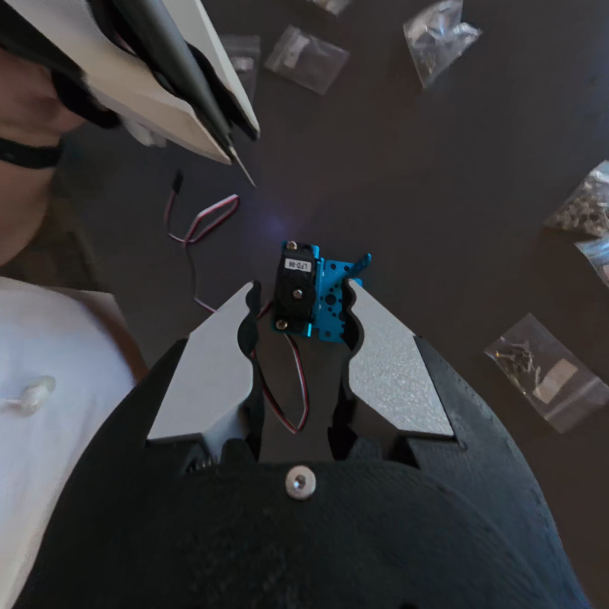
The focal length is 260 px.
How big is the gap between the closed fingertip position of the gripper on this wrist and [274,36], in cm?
23.4

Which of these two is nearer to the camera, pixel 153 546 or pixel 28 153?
pixel 153 546

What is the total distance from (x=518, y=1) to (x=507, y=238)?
19.1 cm

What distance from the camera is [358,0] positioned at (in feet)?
0.71

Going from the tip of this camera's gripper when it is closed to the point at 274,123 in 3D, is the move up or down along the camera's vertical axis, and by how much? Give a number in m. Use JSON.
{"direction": "up", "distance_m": 0.138}

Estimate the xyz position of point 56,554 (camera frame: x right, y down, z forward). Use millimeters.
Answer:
(-43, 44, 44)

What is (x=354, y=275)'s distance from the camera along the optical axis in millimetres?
177

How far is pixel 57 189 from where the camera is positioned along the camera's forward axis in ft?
0.78

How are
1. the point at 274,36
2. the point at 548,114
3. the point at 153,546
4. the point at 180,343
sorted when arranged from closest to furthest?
1. the point at 153,546
2. the point at 180,343
3. the point at 548,114
4. the point at 274,36

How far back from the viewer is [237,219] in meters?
0.21

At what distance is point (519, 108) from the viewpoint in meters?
0.19

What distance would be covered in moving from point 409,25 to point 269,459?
350 millimetres

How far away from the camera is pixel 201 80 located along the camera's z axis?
0.12m

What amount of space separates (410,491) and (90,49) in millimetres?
192

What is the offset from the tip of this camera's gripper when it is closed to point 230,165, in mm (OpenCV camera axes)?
(-60, -103, 61)

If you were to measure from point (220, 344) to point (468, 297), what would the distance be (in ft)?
0.55

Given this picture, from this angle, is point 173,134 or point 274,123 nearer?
point 173,134

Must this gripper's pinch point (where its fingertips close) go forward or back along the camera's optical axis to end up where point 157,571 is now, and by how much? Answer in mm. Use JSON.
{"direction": "back", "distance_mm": 113}

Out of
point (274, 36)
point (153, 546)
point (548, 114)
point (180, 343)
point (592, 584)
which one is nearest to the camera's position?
point (153, 546)

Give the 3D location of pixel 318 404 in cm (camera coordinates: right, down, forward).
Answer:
(1.0, 7.1, 18.1)

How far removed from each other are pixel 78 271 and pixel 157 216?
1604 millimetres

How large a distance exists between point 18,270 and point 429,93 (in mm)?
2100

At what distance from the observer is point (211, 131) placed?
0.13 metres

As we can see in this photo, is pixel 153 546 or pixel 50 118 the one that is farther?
pixel 50 118

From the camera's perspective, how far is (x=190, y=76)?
4.55 inches

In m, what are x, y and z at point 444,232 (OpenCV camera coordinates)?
(0.101, -0.052, 0.184)

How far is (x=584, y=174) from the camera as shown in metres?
0.18
